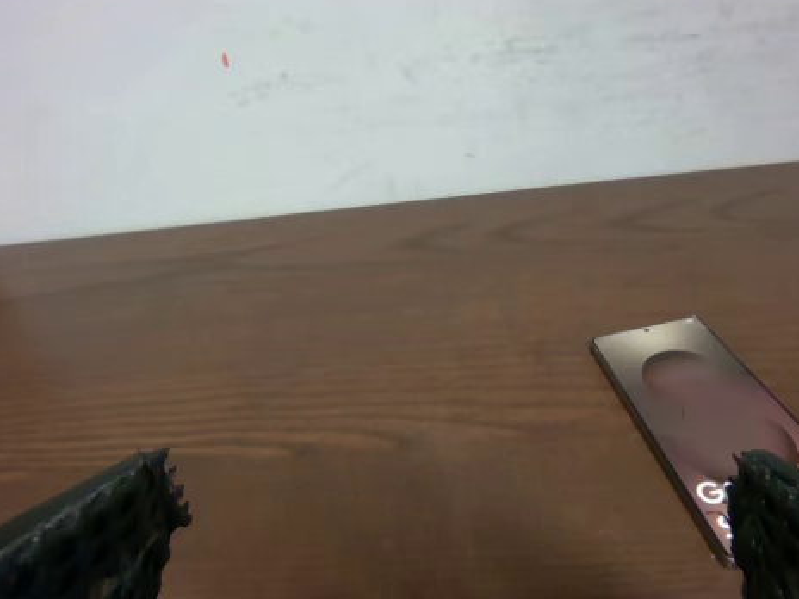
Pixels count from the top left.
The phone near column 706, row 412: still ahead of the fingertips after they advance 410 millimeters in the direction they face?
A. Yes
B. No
B
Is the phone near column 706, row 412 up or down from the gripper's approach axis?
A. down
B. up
A
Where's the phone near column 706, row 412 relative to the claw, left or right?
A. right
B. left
A
